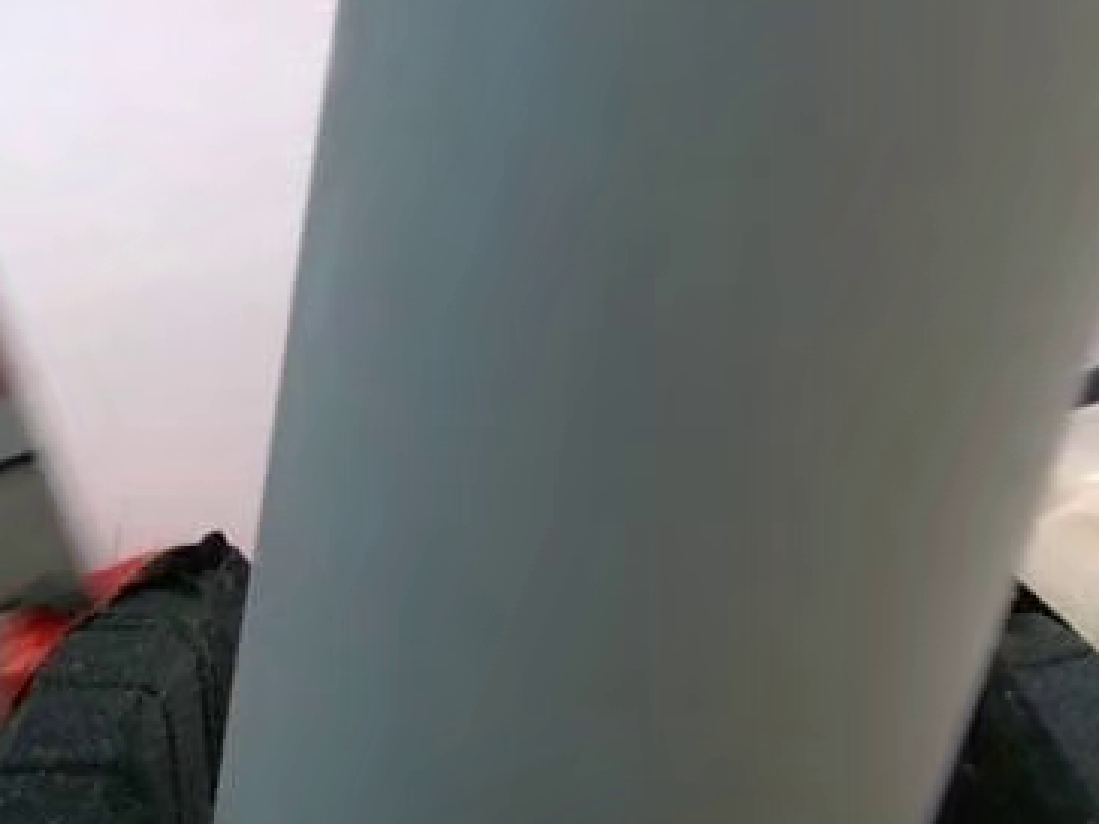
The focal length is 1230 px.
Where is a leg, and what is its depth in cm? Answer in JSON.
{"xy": [738, 415], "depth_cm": 5.5}
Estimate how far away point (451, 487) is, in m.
0.057
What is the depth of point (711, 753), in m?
0.057
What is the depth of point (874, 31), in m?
0.054
